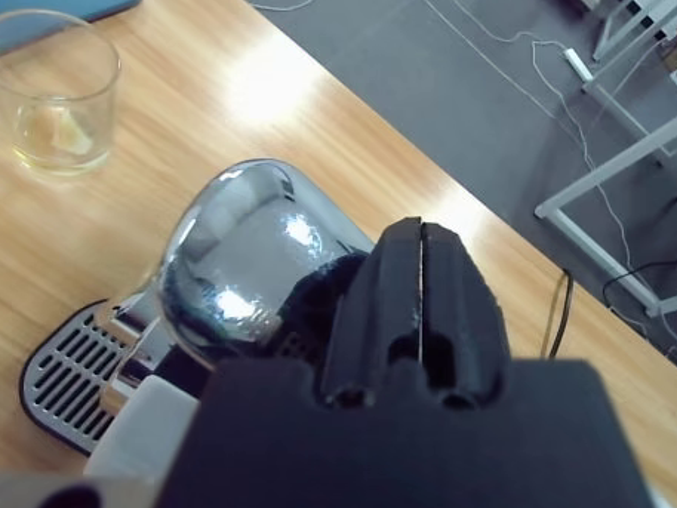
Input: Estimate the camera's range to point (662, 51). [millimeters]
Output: 3049 mm
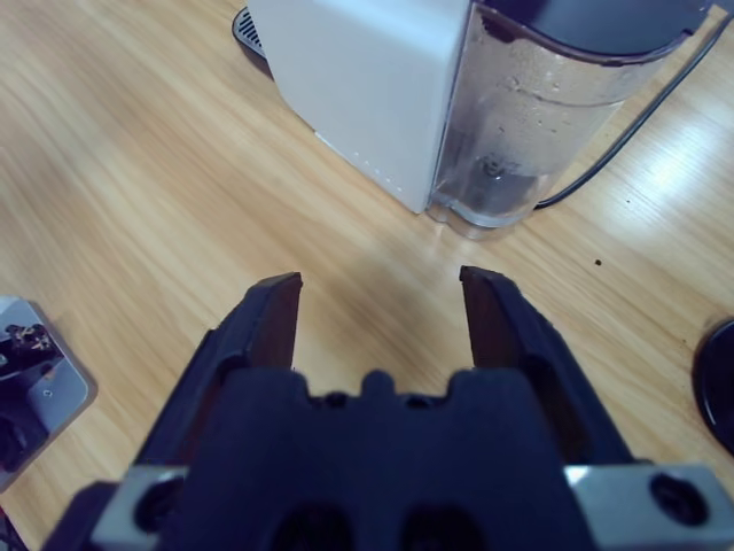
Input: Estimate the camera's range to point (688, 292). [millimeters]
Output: 264 mm
